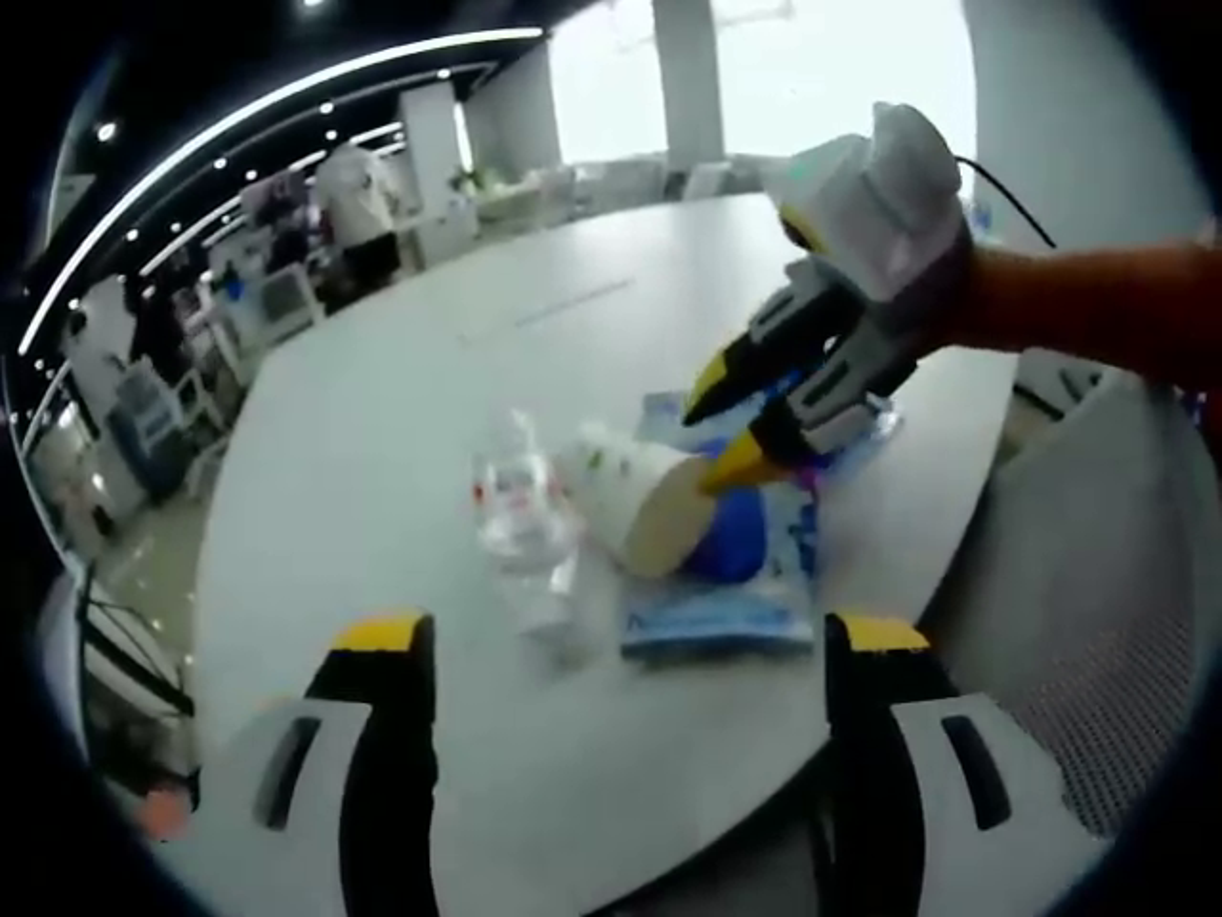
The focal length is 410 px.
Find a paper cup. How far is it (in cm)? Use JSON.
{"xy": [634, 491], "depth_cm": 18.9}
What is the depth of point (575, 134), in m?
3.38
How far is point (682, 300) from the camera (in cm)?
54.1
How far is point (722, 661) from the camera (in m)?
0.19
